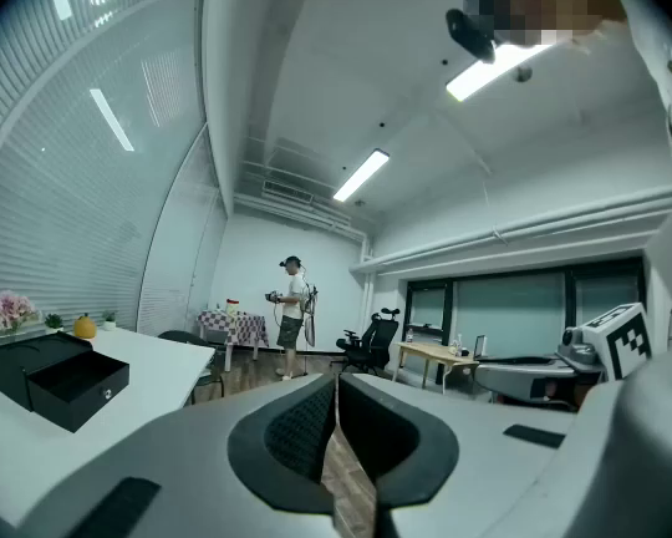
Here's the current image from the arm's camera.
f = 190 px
the point at (256, 318) depth from viewpoint: 289 cm
the person at (291, 315) camera distance: 231 cm
closest between the point at (317, 128) and the point at (296, 152): the point at (317, 128)
the point at (357, 389) depth value: 8 cm
the point at (228, 287) depth from viewpoint: 330 cm
estimated depth of the point at (301, 147): 297 cm
the point at (308, 243) depth: 430 cm
